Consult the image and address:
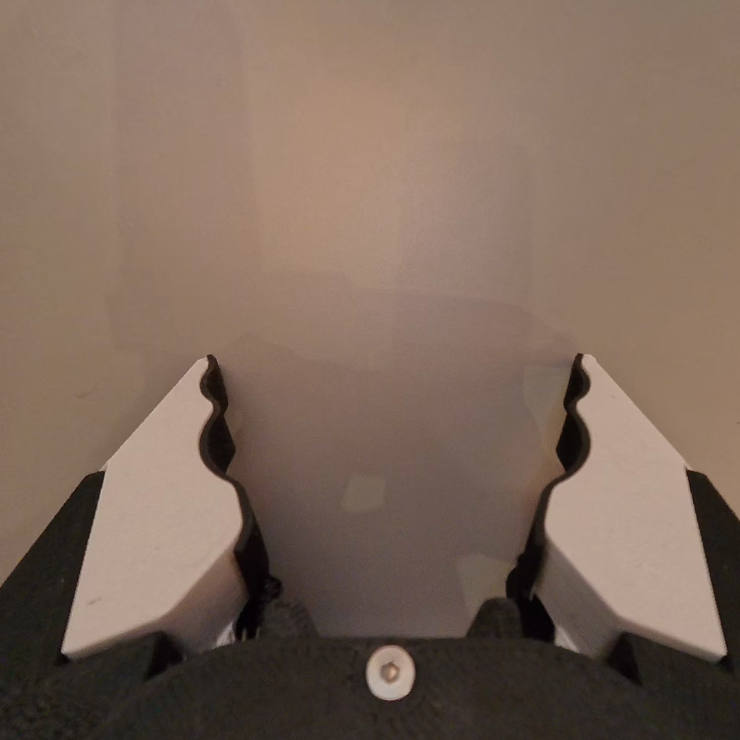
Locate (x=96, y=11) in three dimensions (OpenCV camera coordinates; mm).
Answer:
(-113, -150, 188)

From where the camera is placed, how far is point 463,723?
43 millimetres

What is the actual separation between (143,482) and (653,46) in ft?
0.779

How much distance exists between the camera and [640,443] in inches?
3.41

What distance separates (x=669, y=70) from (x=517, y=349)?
0.438 feet

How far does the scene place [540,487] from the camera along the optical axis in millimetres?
135

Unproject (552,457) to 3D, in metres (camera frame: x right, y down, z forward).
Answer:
(0.064, 0.030, 0.137)

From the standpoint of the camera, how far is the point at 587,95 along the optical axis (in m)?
0.164

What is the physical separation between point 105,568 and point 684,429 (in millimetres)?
166

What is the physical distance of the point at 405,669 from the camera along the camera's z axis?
4.9 centimetres

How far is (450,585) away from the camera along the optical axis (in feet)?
0.428

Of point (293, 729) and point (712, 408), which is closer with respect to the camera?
point (293, 729)

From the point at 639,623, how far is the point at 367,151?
17.0cm

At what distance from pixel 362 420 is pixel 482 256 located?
76 mm

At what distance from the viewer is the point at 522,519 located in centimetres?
13.3

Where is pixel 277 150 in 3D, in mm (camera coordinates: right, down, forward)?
(-35, -86, 169)

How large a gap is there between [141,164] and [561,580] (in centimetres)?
19.8

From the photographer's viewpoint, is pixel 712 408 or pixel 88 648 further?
pixel 712 408

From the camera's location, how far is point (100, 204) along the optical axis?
16.9 cm

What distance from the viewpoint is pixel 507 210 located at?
0.157 m
